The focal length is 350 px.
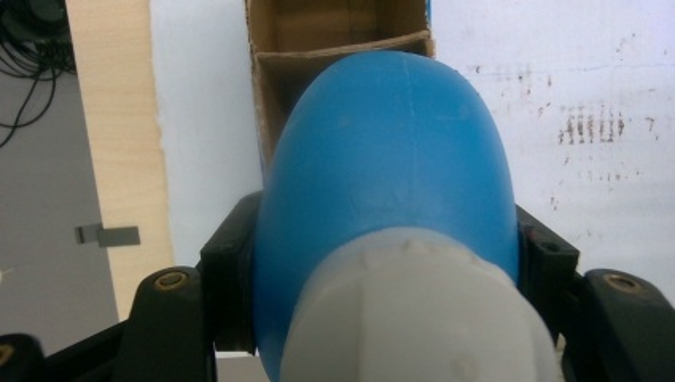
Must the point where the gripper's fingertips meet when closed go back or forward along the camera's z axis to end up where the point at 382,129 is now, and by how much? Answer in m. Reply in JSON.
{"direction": "back", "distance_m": 0.037}

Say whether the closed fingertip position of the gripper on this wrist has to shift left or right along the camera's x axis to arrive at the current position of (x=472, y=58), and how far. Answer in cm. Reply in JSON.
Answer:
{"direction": "right", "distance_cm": 12.7}

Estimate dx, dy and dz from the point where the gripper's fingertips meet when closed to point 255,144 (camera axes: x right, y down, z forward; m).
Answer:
(-0.095, -0.057, 0.245)

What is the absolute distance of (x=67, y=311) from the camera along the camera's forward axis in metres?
1.069

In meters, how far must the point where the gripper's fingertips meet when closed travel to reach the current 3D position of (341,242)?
0.044

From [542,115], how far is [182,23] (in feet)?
1.251

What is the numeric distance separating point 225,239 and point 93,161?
0.375m

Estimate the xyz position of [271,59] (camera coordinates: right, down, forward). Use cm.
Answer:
(-3.6, -7.2, 18.7)

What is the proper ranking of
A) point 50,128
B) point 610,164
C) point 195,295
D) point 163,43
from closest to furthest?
point 195,295
point 163,43
point 610,164
point 50,128

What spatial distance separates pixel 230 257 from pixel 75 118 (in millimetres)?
1181

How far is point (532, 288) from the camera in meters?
0.080

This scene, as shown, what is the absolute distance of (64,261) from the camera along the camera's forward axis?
3.418 ft

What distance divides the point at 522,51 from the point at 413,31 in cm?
20.2

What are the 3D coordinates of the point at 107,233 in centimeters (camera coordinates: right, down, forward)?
(-25.6, 4.6, 38.1)

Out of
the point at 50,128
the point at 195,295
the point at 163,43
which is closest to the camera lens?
the point at 195,295

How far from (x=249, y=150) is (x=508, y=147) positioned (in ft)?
0.902

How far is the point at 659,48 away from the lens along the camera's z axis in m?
0.358

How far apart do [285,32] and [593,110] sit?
0.331 m

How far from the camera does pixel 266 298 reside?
7.7cm

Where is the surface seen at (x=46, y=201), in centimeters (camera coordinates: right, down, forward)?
(-86.2, 2.8, 101.4)

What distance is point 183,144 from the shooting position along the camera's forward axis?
0.360m

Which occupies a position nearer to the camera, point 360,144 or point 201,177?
point 360,144

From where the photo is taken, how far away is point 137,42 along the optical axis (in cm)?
34.7

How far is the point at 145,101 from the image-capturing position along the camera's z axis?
1.169ft

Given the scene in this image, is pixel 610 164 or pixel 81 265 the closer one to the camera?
pixel 610 164

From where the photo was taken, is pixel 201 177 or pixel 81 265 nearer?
pixel 201 177

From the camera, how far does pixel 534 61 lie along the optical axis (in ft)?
1.162
